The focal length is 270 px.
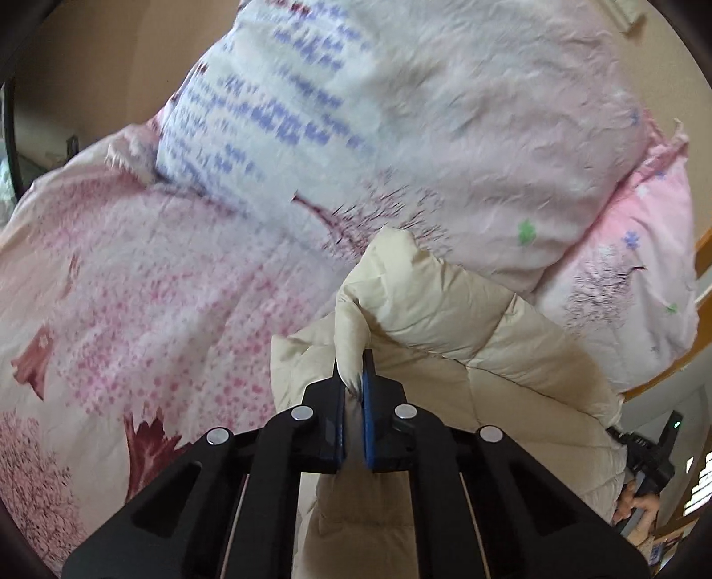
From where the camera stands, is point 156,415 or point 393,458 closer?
point 393,458

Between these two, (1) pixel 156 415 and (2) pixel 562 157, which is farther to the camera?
(2) pixel 562 157

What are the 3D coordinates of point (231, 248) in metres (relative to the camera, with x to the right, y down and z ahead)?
(-0.091, -0.032, 0.188)

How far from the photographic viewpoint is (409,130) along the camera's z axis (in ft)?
0.479

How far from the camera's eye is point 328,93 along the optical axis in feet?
0.445

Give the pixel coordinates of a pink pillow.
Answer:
[623, 267]

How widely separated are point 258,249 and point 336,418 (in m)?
0.155

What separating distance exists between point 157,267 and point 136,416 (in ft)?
0.324

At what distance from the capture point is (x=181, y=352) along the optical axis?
131 mm

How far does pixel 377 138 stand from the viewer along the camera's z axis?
14.9 centimetres

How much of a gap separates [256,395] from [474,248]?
17.7cm

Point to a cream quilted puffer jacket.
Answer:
(467, 339)

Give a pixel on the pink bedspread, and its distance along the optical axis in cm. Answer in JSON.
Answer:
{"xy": [147, 285], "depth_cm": 14.0}

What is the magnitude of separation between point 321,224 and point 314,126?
67mm

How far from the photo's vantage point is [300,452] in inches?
2.64

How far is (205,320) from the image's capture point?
0.490 ft

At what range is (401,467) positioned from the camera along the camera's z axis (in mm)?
66

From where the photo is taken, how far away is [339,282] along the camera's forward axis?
21.4 centimetres

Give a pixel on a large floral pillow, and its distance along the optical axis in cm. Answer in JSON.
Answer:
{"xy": [423, 116], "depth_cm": 14.1}

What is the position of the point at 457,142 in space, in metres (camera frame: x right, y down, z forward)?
(0.067, -0.095, 0.149)

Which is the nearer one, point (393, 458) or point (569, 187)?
point (393, 458)
